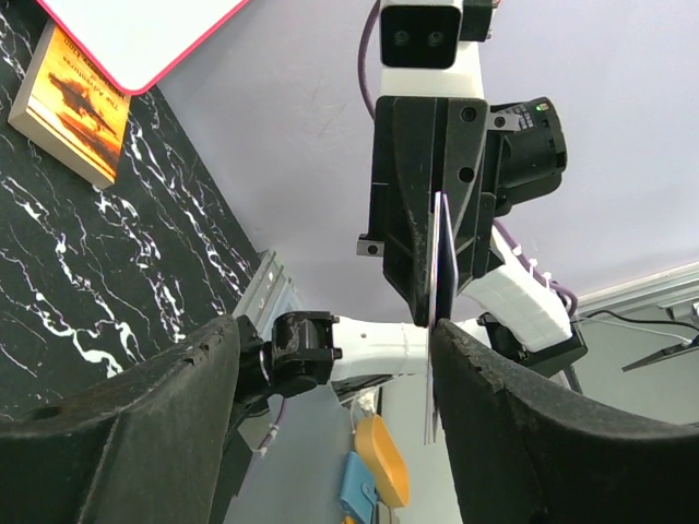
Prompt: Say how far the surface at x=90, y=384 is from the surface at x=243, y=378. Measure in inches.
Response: 7.2 inches.

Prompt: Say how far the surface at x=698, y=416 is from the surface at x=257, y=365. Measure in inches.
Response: 125.1 inches.

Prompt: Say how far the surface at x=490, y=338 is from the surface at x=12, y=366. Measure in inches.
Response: 19.2 inches.

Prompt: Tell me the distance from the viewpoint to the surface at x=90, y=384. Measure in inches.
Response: 15.9 inches.

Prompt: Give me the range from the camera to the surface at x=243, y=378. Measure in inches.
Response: 21.8 inches.

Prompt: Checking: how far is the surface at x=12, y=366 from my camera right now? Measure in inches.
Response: 13.6 inches.

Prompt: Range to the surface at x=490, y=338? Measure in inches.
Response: 22.9 inches.

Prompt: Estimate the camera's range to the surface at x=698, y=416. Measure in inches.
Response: 108.6 inches.

